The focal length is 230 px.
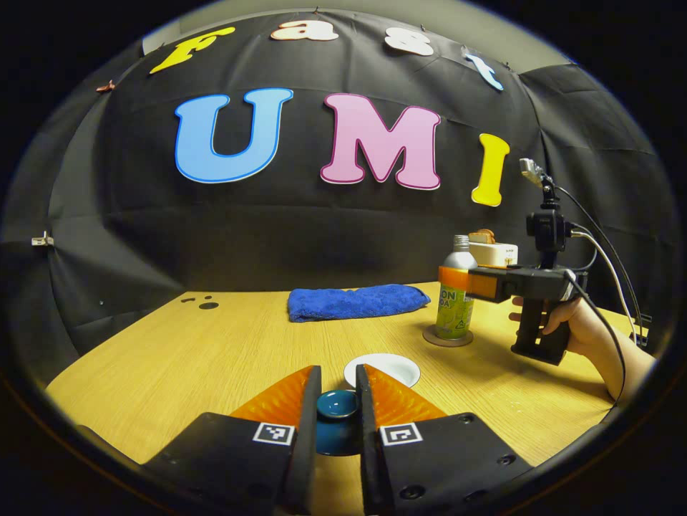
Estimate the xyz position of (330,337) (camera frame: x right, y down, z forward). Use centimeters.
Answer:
(-2.2, 16.5, 39.7)

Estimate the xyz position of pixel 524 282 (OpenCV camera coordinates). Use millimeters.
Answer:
(193, 28, 186)

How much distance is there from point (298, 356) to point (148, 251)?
0.575 meters

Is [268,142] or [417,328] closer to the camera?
[417,328]

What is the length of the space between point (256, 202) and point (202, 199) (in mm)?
153

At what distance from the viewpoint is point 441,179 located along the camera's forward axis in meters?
0.645

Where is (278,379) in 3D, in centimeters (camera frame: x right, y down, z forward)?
(-8.6, 18.1, 25.4)

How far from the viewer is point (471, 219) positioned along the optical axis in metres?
0.707

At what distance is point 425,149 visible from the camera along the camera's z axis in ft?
1.977

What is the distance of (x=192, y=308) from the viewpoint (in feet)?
1.602

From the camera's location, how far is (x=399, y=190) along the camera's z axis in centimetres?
63.2

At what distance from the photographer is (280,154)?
526 mm

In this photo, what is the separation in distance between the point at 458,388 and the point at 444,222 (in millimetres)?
601

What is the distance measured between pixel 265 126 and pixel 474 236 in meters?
0.751

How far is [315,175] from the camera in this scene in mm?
567

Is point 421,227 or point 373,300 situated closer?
point 373,300

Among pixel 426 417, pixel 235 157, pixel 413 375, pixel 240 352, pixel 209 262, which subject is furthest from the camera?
pixel 209 262

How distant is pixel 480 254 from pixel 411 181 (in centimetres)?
34.1

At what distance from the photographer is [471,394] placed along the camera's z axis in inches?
7.80

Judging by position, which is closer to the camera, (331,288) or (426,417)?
(426,417)

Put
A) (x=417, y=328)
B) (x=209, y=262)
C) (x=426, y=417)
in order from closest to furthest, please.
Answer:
1. (x=426, y=417)
2. (x=417, y=328)
3. (x=209, y=262)

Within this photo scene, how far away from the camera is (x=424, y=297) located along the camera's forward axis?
55.4cm

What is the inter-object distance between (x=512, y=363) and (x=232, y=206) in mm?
710
